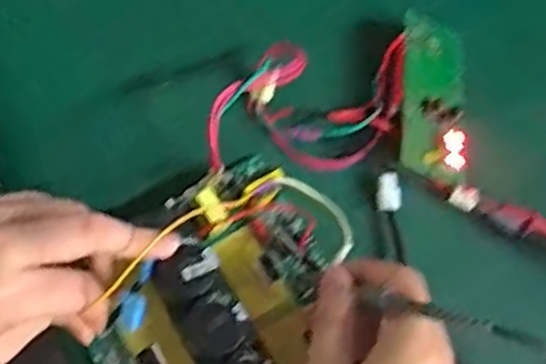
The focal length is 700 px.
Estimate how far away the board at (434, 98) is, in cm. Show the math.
Edges: (438, 23), (433, 181)
Real size ≈ 9.9 cm
Size in pixels = sqrt((438 - 433)^2 + (181 - 23)^2) = 158 px
Depth = focal length * real size / size in pixels = 700 * 9.9 / 158 = 43.9 cm
